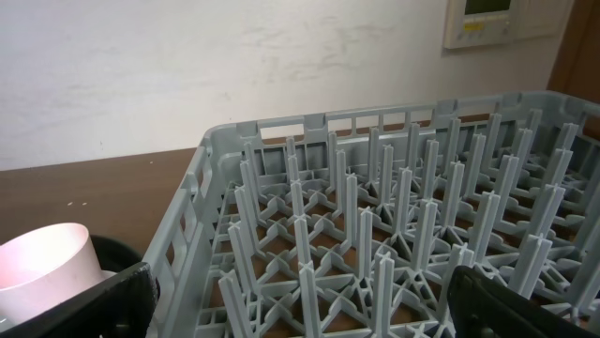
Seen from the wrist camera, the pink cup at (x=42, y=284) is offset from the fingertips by 187 mm left.
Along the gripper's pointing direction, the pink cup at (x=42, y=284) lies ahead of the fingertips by 92 mm.
